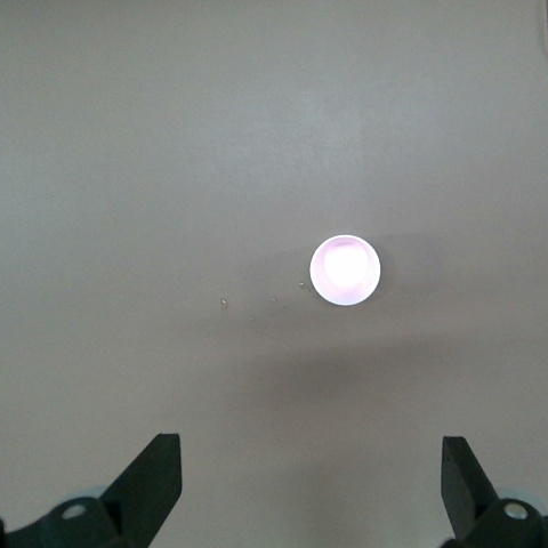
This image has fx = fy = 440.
* **gap fingertips the cup near (345, 270):** 0.39 m
